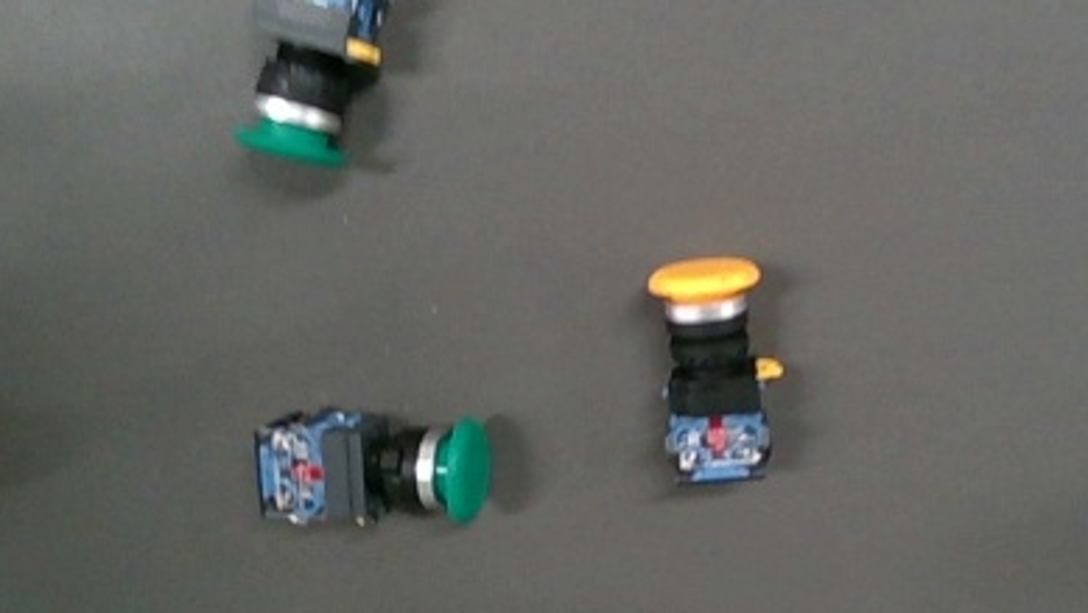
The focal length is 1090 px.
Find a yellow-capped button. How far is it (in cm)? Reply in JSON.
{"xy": [717, 275], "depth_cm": 37.0}
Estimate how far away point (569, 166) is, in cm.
39.1
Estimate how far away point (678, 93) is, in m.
0.385
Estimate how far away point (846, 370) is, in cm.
40.5
